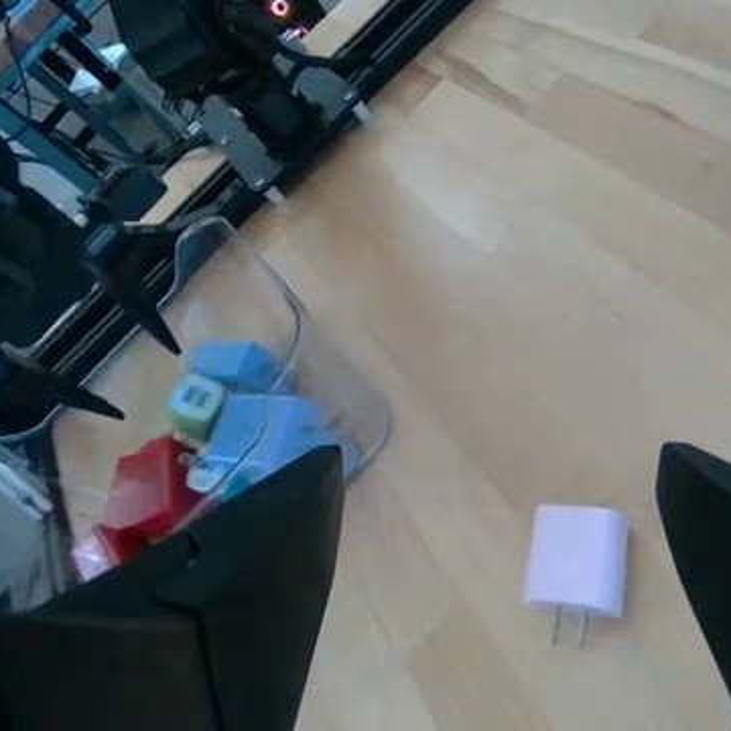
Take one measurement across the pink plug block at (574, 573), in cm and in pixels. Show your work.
True span ≈ 4.2 cm
Edge pixels: (528, 570), (624, 577)
Span in pixels = √((624 - 528)² + (577 - 570)²) = 96 px
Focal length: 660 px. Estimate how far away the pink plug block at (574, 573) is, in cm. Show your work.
Depth = focal length · true span / span in pixels = 660 · 4.2 / 96 = 28.9 cm
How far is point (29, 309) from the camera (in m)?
0.320
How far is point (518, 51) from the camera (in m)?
0.524
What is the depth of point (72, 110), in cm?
264.6
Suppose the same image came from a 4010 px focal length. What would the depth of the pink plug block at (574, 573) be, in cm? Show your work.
Depth = focal length · true span / span in pixels = 4010 · 4.2 / 96 = 175.4 cm
